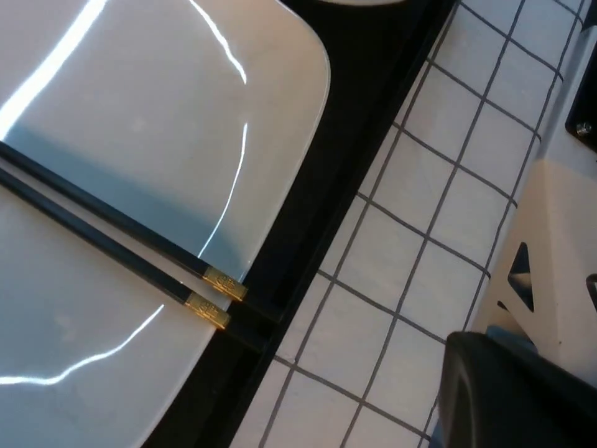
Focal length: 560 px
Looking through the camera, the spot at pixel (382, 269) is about 0.296 m away.
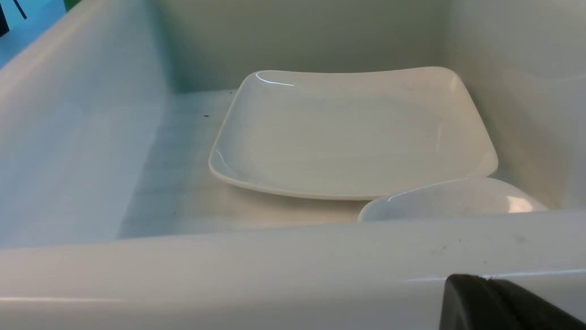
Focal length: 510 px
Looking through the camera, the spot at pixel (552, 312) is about 0.096 m away.
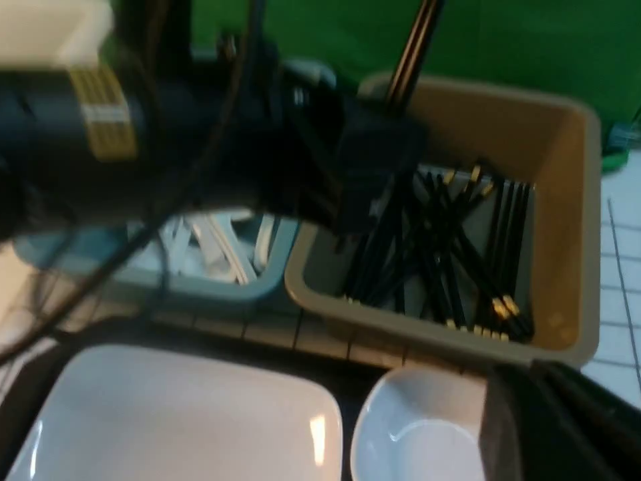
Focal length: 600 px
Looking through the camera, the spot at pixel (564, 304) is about 0.481 m away.
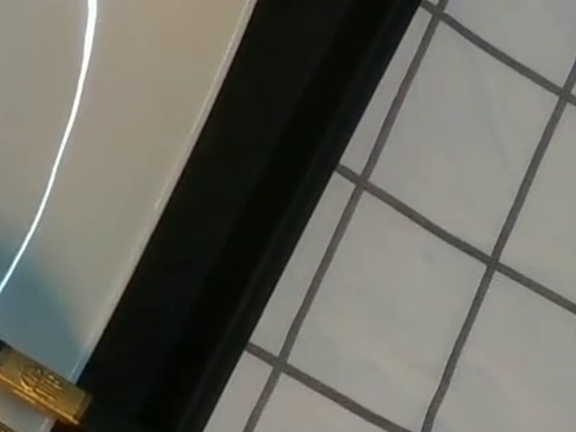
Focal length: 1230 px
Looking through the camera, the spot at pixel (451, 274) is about 0.301 m away.
